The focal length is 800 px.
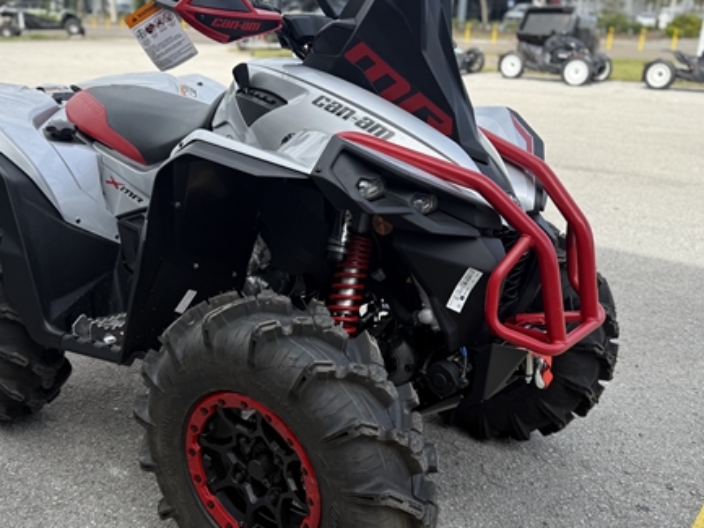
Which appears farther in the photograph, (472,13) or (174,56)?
(472,13)

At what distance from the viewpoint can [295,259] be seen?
2.53 meters

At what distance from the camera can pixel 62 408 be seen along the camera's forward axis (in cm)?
340

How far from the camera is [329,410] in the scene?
6.49 feet

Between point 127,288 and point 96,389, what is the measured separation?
79 centimetres

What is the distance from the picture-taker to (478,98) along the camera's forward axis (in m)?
15.5

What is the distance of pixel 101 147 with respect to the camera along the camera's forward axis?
10.0ft

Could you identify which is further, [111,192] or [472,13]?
[472,13]

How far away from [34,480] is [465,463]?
1.65m

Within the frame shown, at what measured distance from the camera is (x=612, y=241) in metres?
6.40

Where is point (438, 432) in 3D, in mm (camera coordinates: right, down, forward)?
(365, 717, 3382)

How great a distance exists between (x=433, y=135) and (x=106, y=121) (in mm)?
1379

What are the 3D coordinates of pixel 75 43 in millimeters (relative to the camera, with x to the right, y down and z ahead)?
(-10627, -8490, 30687)

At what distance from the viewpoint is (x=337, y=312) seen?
8.07 ft

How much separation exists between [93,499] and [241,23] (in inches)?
66.8

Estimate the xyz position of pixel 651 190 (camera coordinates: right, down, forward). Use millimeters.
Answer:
(2985, -725, 8206)

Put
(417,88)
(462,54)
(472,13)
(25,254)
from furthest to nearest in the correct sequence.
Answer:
(472,13), (462,54), (25,254), (417,88)

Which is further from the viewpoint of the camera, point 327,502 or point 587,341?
point 587,341

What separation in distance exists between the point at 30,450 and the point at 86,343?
0.62 m

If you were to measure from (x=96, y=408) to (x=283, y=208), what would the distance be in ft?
5.00

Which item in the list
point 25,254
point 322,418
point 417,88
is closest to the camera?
point 322,418

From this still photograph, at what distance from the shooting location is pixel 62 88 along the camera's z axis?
12.4ft

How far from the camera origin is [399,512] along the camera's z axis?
6.53 feet
